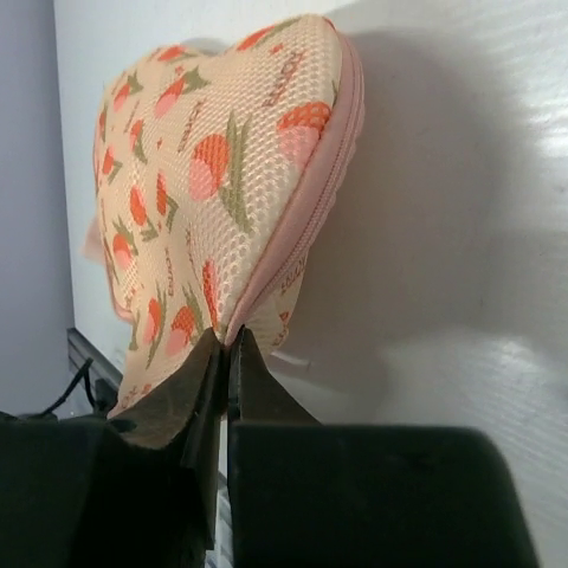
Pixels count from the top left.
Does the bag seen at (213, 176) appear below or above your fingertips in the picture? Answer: above
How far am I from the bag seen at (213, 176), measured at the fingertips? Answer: 5.7cm
